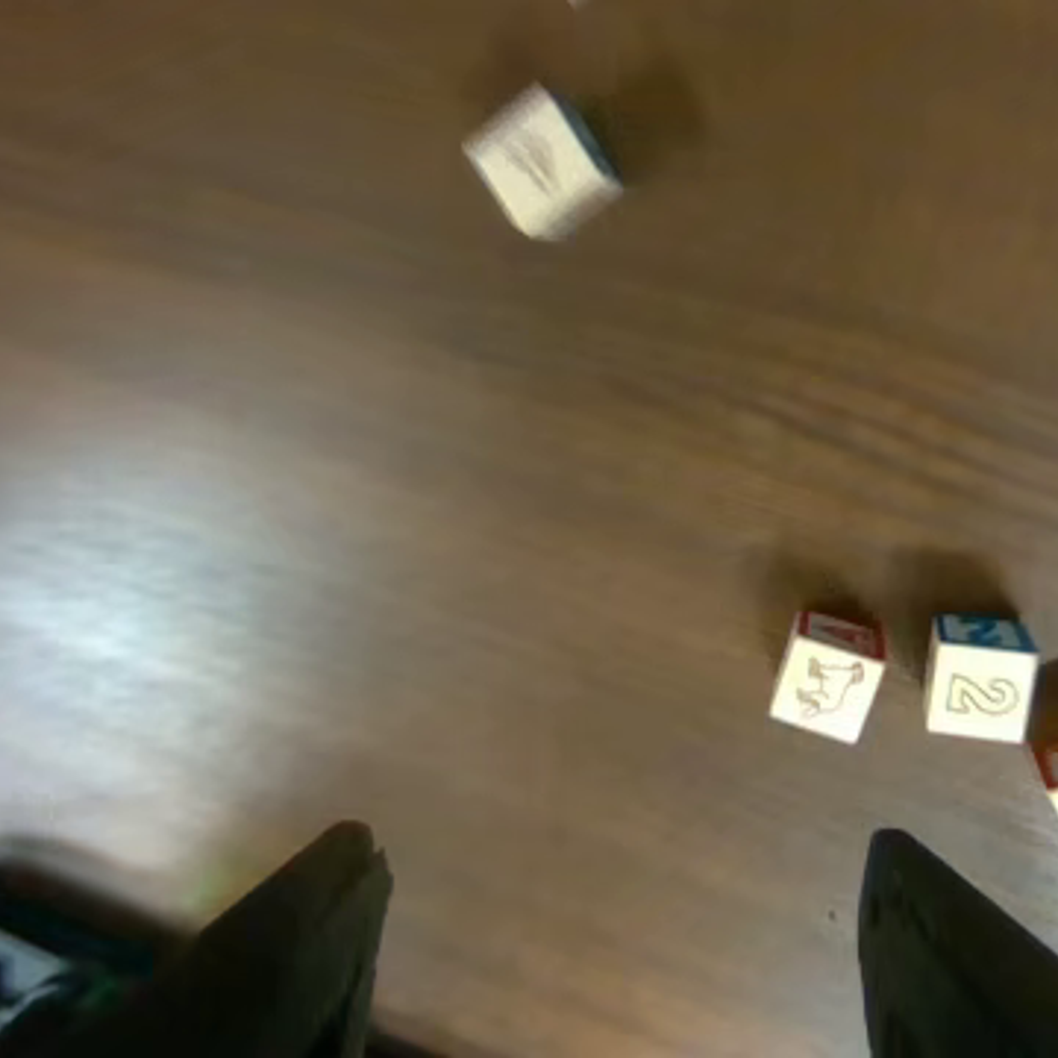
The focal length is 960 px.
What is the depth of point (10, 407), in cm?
39.7
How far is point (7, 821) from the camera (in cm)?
45.9
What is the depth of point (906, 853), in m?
0.09
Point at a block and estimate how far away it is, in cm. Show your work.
Pixel: (548, 174)
Opposite edges: (498, 199), (589, 129)
Apparent span = sqrt((589 - 498)**2 + (199 - 129)**2) = 115 px
Physical span ~ 3.5 cm
Distance from the camera = focal length * physical span / apparent span = 960 * 3.5 / 115 = 29.2 cm
